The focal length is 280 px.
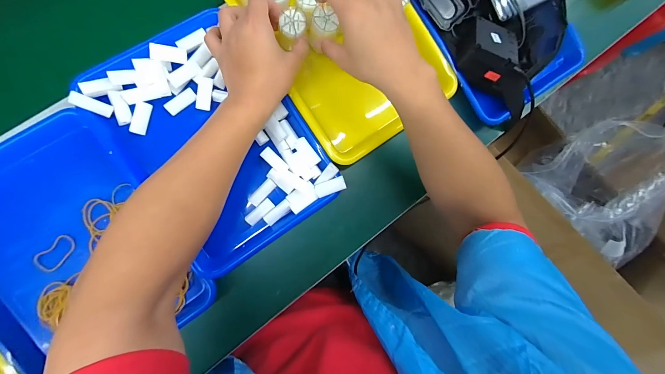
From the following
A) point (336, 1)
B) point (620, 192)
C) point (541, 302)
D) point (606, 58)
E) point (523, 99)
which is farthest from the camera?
point (606, 58)

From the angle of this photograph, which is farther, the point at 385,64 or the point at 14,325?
the point at 14,325

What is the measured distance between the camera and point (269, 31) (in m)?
0.345

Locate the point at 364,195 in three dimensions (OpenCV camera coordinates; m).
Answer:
(0.056, 0.015, 0.498)

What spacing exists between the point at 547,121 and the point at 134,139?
73.4cm

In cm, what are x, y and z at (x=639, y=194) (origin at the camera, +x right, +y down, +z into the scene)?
(56.7, 1.4, 51.8)

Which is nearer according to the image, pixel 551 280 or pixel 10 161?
pixel 551 280

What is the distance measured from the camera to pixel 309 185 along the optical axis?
432mm

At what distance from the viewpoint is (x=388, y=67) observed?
1.042ft

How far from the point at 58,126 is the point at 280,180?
0.298 meters

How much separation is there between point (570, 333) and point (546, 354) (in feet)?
0.126

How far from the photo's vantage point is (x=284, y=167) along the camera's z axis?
1.410 feet

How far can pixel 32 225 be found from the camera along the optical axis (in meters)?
0.395

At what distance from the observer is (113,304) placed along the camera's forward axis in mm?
221

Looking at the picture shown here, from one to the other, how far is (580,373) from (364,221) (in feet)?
1.056

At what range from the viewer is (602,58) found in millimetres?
1150

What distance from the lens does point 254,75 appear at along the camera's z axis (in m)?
0.337

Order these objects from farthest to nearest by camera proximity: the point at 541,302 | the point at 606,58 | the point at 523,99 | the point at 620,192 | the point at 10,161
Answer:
the point at 606,58 > the point at 620,192 > the point at 523,99 > the point at 10,161 > the point at 541,302

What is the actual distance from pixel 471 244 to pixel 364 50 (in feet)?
0.883

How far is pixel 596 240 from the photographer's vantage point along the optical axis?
596mm

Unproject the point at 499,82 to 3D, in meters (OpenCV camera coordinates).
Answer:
(0.276, -0.173, 0.464)

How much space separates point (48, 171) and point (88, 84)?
13.8 cm

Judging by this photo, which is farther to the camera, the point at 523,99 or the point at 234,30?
the point at 523,99
